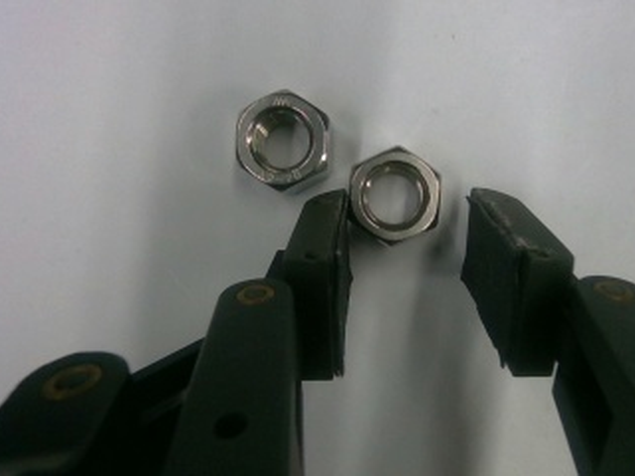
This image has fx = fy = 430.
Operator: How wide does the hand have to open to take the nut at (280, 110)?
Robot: 0.8 inches
